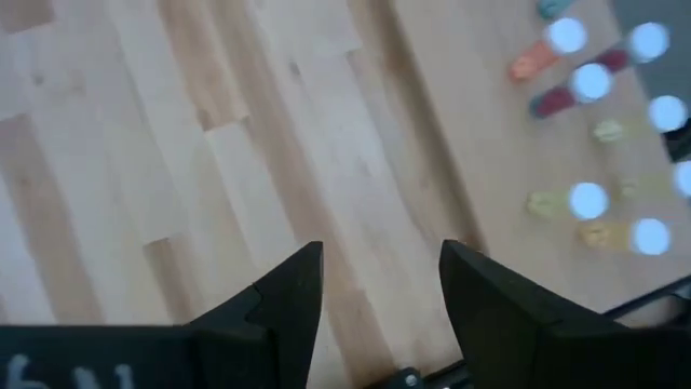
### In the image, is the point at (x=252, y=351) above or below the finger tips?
The point at (x=252, y=351) appears below the finger tips in the image.

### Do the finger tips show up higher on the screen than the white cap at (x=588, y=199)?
No.

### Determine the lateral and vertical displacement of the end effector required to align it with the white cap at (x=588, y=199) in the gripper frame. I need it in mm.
Move the gripper 158 millimeters to the right and 33 millimeters down.

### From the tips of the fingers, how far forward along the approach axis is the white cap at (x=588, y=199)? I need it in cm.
The white cap at (x=588, y=199) is 13.4 centimeters ahead.

